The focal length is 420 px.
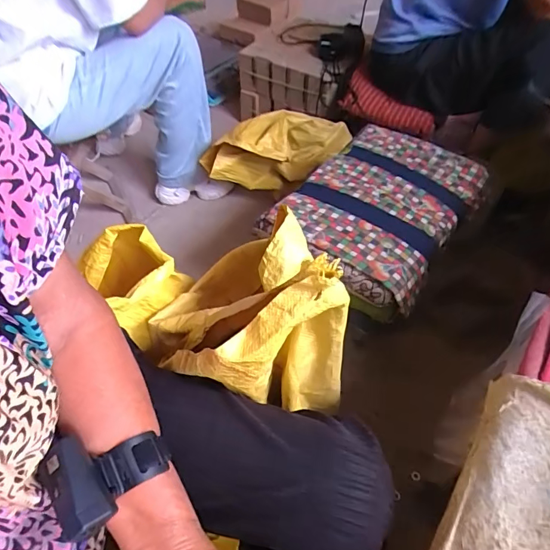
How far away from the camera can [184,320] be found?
59.3cm

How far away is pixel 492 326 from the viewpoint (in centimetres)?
94.3

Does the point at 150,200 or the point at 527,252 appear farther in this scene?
the point at 150,200

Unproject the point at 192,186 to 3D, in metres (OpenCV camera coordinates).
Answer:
(-0.250, -0.269, 1.261)

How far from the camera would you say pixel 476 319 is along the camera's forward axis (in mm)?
966

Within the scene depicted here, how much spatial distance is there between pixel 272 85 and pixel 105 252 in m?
0.952

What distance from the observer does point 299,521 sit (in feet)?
1.105

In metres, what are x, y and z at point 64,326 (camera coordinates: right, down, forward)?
(-0.172, 0.042, 0.335)

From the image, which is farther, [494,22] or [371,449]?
[494,22]

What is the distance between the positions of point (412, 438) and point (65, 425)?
0.748 metres

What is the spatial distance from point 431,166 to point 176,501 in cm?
81.1

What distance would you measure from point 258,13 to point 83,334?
68.49 inches

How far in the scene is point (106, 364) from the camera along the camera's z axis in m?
0.356

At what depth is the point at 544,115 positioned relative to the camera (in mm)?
1065

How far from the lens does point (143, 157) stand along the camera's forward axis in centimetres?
146.8

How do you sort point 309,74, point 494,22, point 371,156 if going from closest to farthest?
point 371,156 < point 494,22 < point 309,74

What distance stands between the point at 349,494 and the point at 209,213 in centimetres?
102.7

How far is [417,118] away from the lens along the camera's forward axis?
44.85 inches

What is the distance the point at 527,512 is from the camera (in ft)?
1.127

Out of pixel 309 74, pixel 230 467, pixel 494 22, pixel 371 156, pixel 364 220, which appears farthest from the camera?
pixel 309 74

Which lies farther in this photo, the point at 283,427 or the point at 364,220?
the point at 364,220

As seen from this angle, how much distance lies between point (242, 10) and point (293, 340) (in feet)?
6.087

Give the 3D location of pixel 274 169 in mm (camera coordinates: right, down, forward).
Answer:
(-2, -293, 1165)
